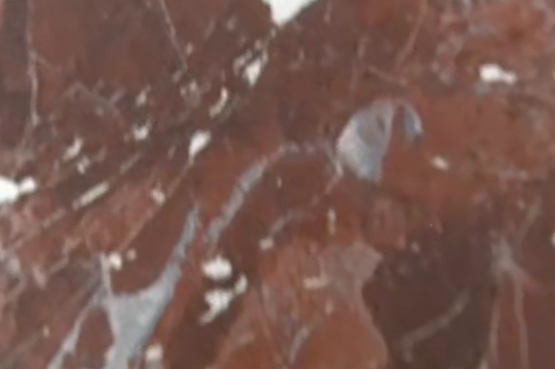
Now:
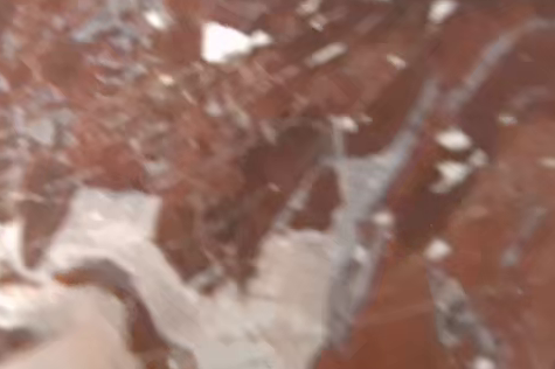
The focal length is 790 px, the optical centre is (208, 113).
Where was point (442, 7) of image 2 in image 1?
[198, 141]
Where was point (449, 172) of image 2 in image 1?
[214, 301]
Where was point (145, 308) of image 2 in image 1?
out of view
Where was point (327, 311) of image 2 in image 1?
out of view
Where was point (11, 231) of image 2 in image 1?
out of view
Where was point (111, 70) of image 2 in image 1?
out of view
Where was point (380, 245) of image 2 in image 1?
out of view
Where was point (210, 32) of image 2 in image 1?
out of view
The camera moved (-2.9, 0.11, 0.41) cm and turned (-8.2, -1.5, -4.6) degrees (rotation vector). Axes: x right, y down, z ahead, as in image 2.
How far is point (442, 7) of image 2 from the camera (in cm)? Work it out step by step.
Match in image 1: (198, 141)
Lens distortion: small, but non-square pixels can throw off triangulation
Depth ≈ 10.4 cm
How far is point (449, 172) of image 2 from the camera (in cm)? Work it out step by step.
Match in image 1: (214, 301)
Lens distortion: small, but non-square pixels can throw off triangulation
Depth ≈ 10.3 cm
